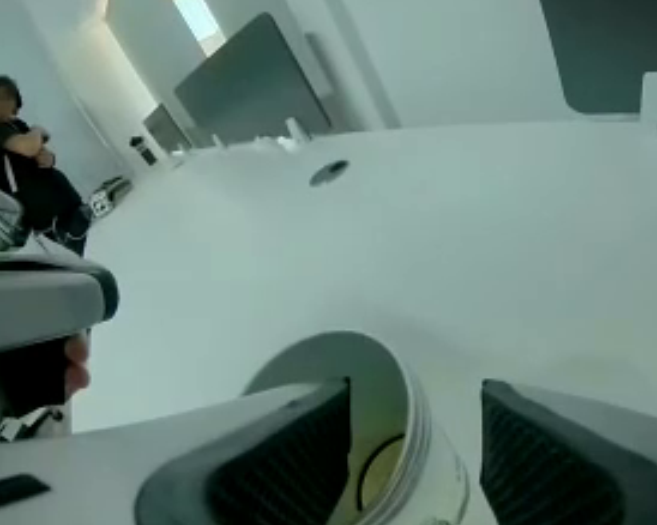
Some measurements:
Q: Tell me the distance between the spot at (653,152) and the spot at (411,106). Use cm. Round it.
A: 43
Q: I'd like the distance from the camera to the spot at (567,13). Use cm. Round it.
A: 22
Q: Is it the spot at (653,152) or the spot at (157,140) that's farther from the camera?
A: spot at (157,140)
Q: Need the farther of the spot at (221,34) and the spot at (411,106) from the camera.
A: spot at (221,34)
